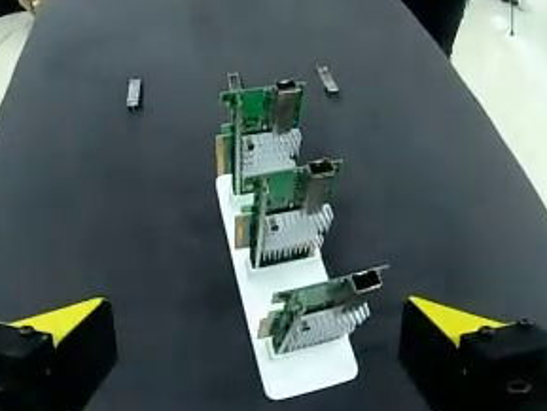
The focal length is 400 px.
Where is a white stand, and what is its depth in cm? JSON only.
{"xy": [324, 366], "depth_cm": 30.1}
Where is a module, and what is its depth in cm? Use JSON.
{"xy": [313, 315], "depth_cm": 22.3}
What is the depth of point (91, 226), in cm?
37.1
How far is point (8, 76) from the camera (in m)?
1.684
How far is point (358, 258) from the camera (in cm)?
36.6
